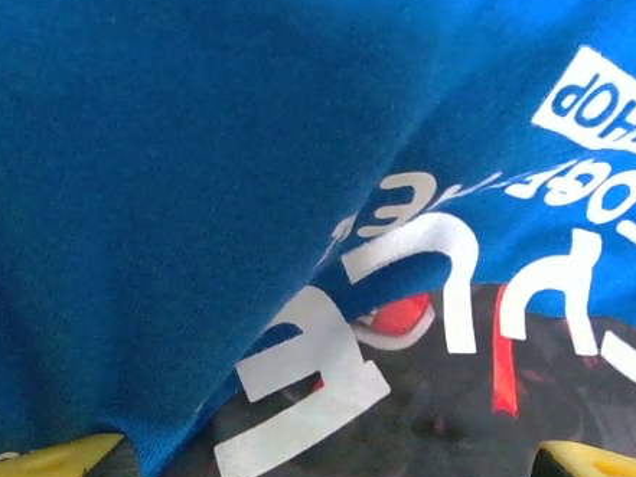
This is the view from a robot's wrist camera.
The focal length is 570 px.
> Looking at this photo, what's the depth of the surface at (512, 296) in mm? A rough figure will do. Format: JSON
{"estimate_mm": 118}
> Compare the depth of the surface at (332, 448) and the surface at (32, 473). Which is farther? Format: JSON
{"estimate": "surface at (332, 448)"}
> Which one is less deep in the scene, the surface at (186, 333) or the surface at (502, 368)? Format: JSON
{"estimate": "surface at (186, 333)"}
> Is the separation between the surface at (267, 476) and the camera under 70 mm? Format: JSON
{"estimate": false}
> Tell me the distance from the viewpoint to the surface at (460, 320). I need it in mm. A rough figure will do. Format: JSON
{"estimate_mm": 113}
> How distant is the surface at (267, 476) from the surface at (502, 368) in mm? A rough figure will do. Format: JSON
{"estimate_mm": 52}
